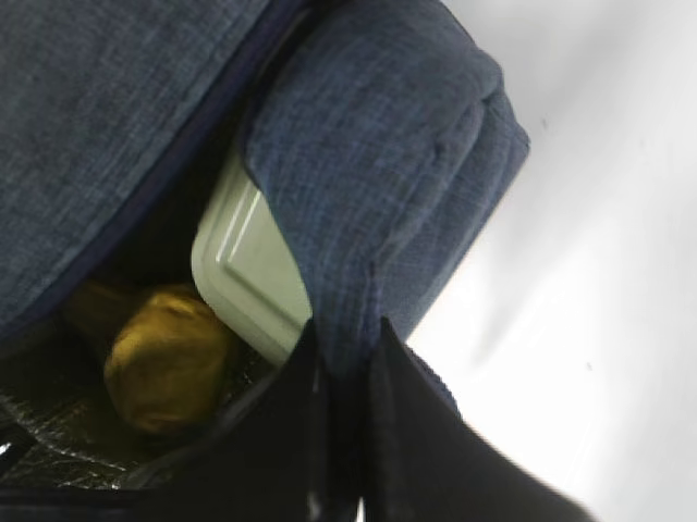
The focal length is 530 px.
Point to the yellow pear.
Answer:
(164, 352)

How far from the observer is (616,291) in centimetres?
28.6

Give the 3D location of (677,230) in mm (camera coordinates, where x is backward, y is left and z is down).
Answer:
(-278, -169, -6)

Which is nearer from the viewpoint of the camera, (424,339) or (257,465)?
(257,465)

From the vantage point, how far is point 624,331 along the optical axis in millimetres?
285

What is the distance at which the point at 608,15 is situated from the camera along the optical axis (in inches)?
11.23

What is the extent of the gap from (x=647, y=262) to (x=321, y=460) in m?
0.265

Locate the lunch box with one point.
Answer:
(248,273)

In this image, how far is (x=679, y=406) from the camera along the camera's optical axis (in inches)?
10.99

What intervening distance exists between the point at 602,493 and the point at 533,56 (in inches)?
9.40

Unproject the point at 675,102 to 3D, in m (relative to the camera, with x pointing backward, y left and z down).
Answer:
(-0.278, -0.168, -0.072)

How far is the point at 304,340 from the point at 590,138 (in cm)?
24.1

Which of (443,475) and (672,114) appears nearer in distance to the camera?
(443,475)

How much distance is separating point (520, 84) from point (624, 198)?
0.083 m

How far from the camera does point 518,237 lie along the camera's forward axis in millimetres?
296

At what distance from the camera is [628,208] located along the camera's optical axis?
0.930 ft

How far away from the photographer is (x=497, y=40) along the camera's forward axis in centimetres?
29.8

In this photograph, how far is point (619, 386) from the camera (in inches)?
11.25

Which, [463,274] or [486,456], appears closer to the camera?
[486,456]
